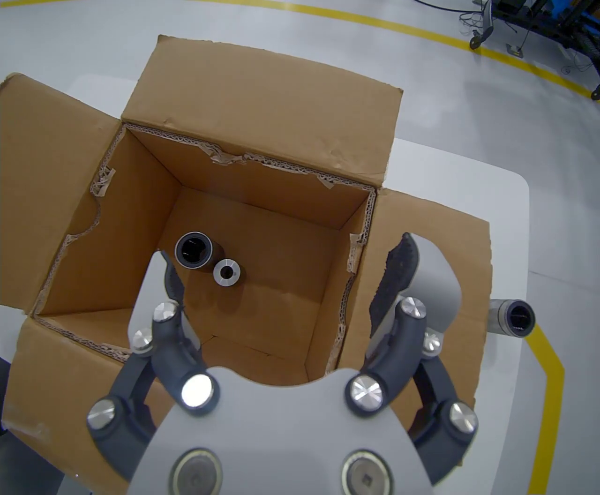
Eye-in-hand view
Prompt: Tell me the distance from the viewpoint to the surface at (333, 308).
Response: Maybe 0.260 meters.

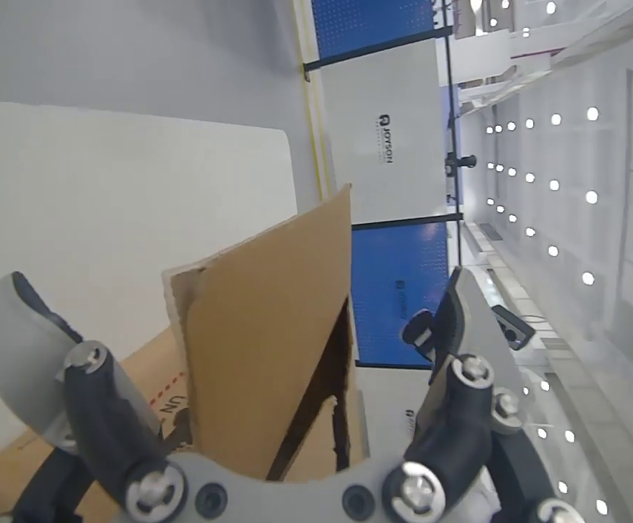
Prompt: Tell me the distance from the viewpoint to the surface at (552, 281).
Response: Maybe 6.430 meters.

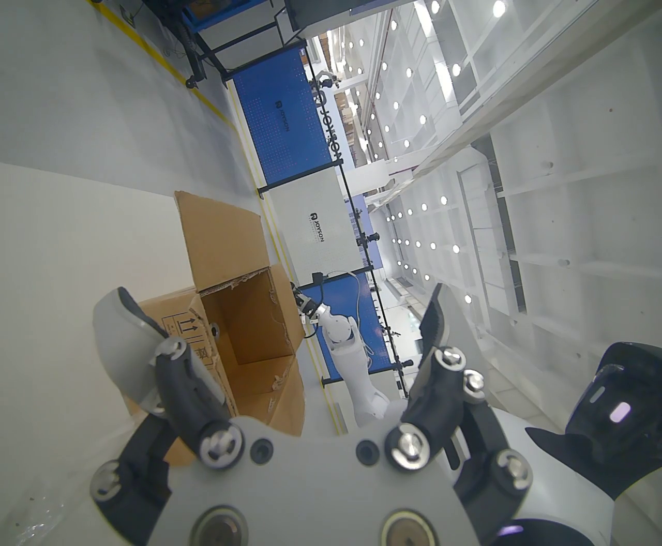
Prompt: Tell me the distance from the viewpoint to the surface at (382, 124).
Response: Maybe 6.656 meters.

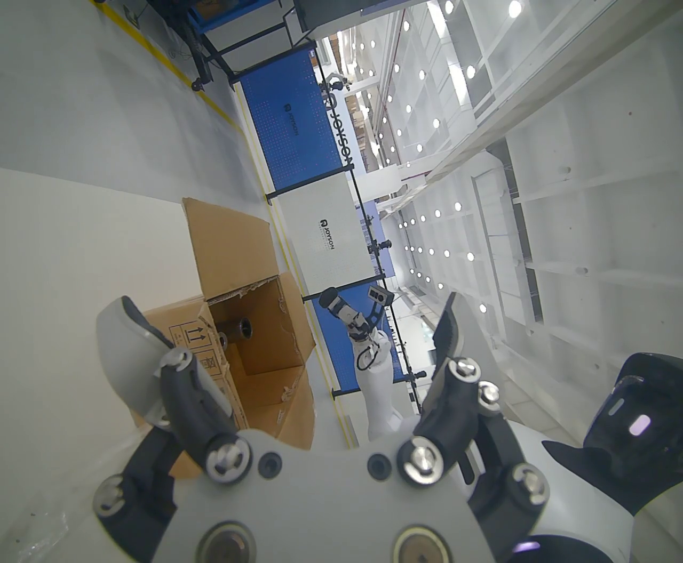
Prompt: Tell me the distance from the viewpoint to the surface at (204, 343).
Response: Maybe 0.302 meters.

